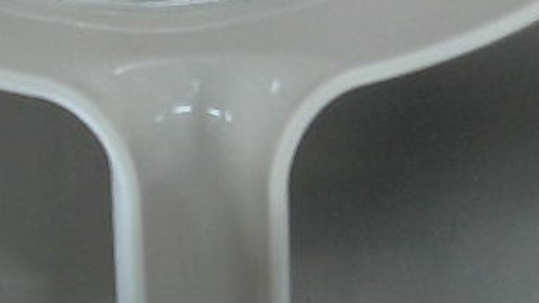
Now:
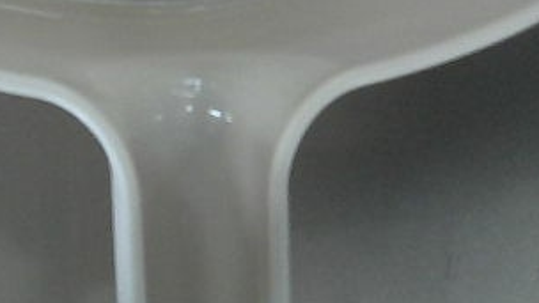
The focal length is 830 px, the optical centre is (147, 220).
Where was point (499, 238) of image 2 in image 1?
[505, 201]
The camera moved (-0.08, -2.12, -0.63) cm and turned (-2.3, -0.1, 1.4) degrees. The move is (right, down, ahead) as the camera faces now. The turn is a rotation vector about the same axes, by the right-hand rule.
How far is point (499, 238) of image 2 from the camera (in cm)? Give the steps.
In image 1: (505, 201)
Lens distortion: small
With the camera's turn undone = (505, 201) rotated by (2.3, 0.1, -1.4) degrees = (506, 159)
Parallax in y = 159 - 238 = -79 px
Pixels from centre = 159 - 220 = -61 px
Depth = (focal length * move down - pixels from centre * move ahead) / parallax = (830 * (-2.12) - (-61) * (-0.63)) / (-79) = (-1759.6 - 38.43) / (-79) = -1798.03 / (-79) = 22.8 cm
